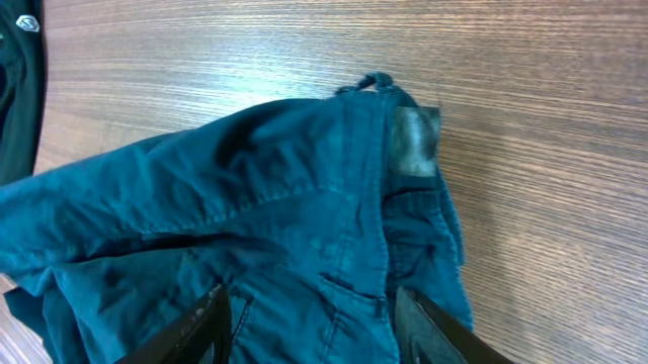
What's the range from the camera to the spot at pixel (362, 37) (centimeters)? Number only.
=> 22.5
Let me check the distance from the spot at pixel (513, 18) to the spot at pixel (259, 77). (Unit: centimeters) Number only.
=> 17.8
Find the depth of the spot at pixel (513, 18). (Unit: centimeters) Number only.
=> 18.4
distance from camera to the spot at pixel (498, 55) (centimeters)? Number only.
=> 18.7
Tell me how far into the scene the spot at pixel (443, 233) sits, measured from the camera. (Unit: centimeters) Number only.
=> 18.7
Tell me whether the spot at pixel (558, 305) is closer to the camera than the spot at pixel (171, 245).
=> Yes
Work out how far the spot at pixel (259, 77) is from the camera's viewpoint. (Unit: centimeters) Number only.
=> 26.4
